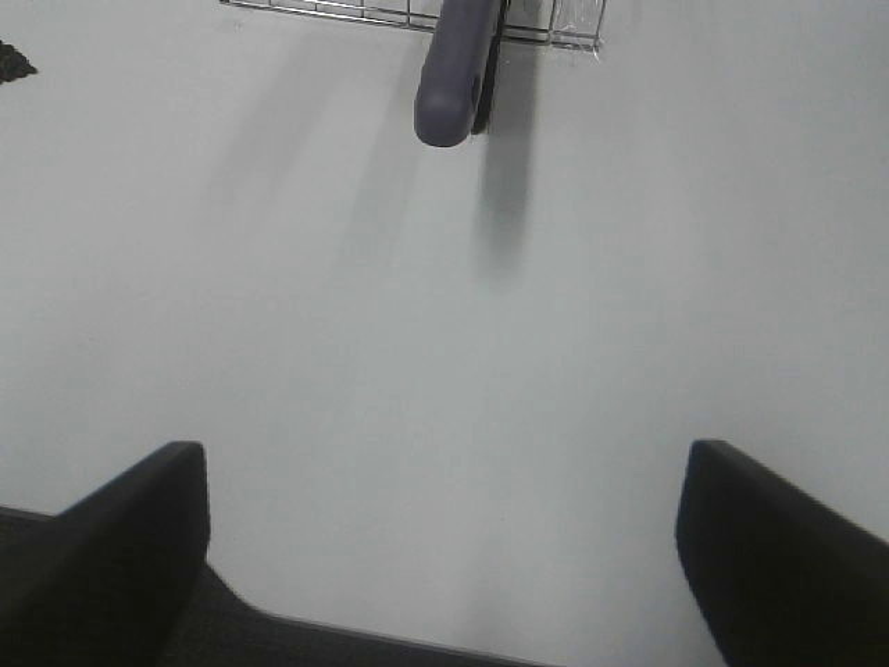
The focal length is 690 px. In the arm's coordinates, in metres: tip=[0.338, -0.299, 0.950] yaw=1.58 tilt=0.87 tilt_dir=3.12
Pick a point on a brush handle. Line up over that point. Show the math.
Brush handle: pixel (452, 71)
Going straight down, the gripper lands at: (415, 617)
Offset right in the image ≈ 0.012 m
Offset up in the image ≈ 0.215 m
Image right, in the arm's axes = (cos(yaw), sin(yaw)) = (cos(1.58), sin(1.58)) = (-0.009, 1.000)
Image up, in the arm's axes = (-sin(yaw), cos(yaw)) = (-1.000, -0.009)
Move = offset right × image right + offset up × image up = 0.012 × (-0.009, 1.000) + 0.215 × (-1.000, -0.009) = (-0.215, 0.010) m
Target = tip + move = (0.338, -0.299) + (-0.215, 0.010) = (0.123, -0.289) m
Length of the move = √((-0.215)² + 0.010²) = 0.215 m
Lined up before moving (within 0.02 m)? 0.215 ≥ 0.02, so no
